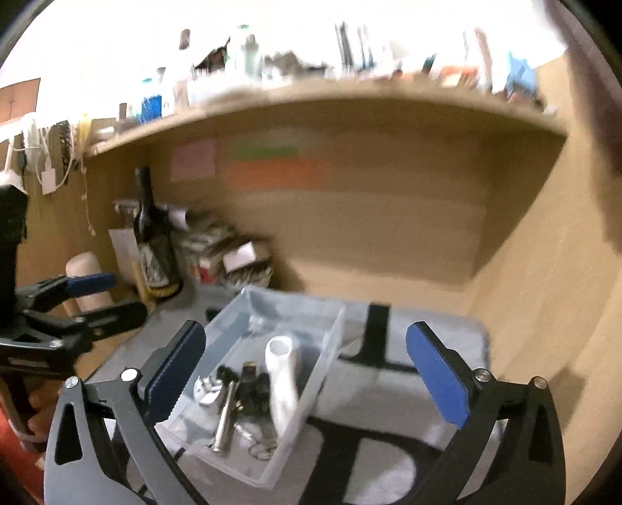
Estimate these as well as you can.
[request] What's the depth to the spot at (496,277)?
[reply] Close to 29.3 cm.
[request] What's the depth to the spot at (184,144)?
[reply] Close to 46.6 cm.
[request] What's the depth to the spot at (198,88)?
[reply] Close to 18.4 cm.
[request] What's the depth to the spot at (447,300)?
[reply] Close to 43.8 cm.
[request] What's the depth to the spot at (454,391)?
[reply] Close to 6.2 cm.
[request] What's the depth to the spot at (399,176)?
[reply] Close to 38.0 cm.
[request] Guess how far the spot at (201,319) is from the lens.
[reply] 40.5 cm or so.
